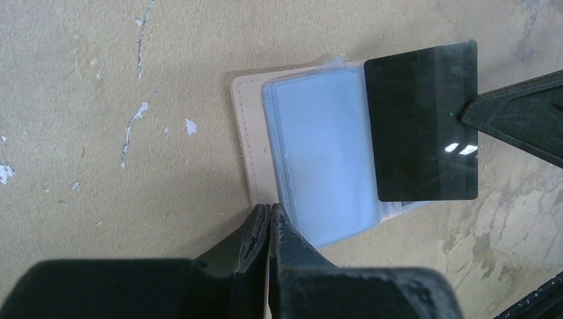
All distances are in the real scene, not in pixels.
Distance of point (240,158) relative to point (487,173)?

about 21.2 cm

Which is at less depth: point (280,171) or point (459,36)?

point (280,171)

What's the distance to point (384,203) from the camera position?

about 17.7 cm

